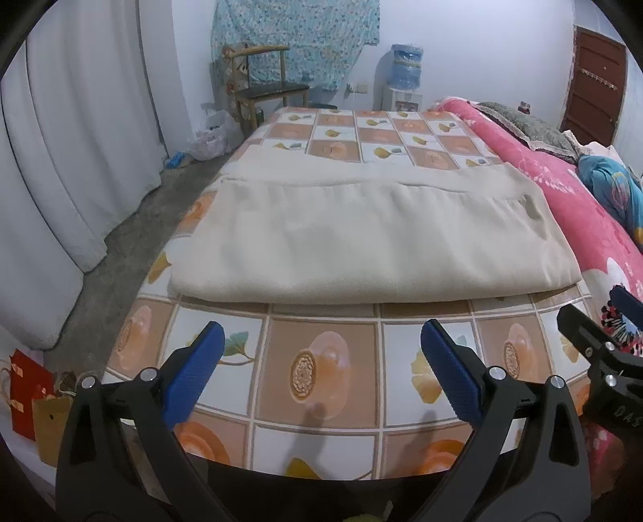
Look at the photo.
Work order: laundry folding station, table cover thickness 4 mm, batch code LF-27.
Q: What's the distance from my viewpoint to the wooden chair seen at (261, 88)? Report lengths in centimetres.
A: Its depth is about 129.9 cm.
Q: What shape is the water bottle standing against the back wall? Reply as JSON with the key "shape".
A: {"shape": "cylindrical"}
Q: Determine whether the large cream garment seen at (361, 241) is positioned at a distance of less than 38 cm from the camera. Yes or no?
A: yes
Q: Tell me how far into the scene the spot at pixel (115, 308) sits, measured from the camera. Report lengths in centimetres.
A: I'd estimate 72.7 cm.
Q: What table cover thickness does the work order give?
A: 4 mm
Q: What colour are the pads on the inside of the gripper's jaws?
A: Dark blue
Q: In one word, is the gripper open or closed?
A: Open
